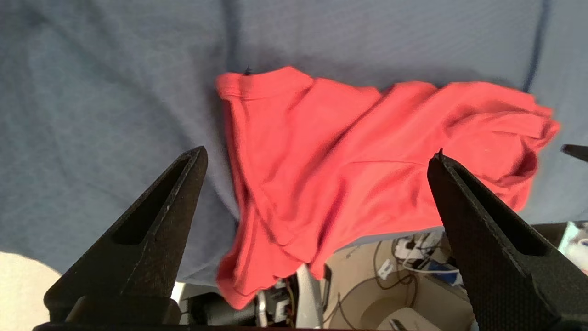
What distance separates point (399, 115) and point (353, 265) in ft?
3.87

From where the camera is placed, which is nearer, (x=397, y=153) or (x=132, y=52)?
(x=132, y=52)

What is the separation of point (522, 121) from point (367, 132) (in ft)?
0.88

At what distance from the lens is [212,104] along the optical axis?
19.7 centimetres

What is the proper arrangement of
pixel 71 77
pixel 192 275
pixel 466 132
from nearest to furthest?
pixel 71 77, pixel 192 275, pixel 466 132

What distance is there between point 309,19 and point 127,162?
0.555 feet

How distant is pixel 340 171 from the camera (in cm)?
26.9

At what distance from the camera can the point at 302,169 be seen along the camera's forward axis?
24.8cm

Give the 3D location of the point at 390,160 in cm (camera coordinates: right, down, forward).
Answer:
(9.8, -0.9, 30.4)

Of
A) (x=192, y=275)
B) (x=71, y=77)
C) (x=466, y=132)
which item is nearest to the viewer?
(x=71, y=77)

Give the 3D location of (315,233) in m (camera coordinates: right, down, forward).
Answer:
(0.020, 0.060, 0.279)

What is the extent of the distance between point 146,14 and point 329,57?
143 mm

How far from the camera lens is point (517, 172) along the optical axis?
0.47 meters

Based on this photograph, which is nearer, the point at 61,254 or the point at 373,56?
the point at 61,254

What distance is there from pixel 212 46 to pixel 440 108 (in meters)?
0.24

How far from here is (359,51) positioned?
10.90 inches

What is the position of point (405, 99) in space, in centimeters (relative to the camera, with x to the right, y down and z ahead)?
(11.0, -6.9, 29.4)

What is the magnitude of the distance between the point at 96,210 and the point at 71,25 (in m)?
0.11

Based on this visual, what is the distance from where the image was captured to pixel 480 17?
349 mm

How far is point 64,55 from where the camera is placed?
16.0cm

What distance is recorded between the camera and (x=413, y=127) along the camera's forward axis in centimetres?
30.3

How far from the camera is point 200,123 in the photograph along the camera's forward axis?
0.20 metres

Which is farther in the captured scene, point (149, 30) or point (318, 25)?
point (318, 25)
